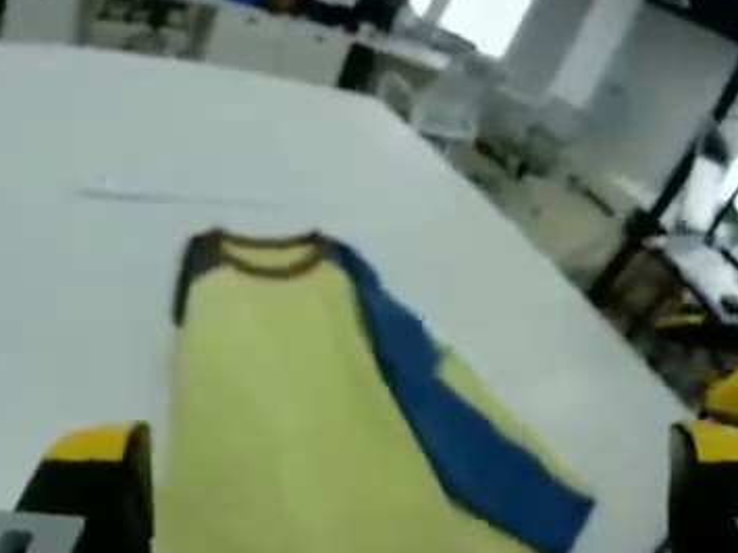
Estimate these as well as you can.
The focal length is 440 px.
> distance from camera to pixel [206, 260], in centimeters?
Approximately 41.6 cm.
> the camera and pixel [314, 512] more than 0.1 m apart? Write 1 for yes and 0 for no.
1
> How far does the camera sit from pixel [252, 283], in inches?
It's 16.8 in away.
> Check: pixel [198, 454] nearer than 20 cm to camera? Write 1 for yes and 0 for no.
0
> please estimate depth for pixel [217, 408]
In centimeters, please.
About 29.9 cm.
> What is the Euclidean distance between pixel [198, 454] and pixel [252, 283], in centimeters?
19.7 cm
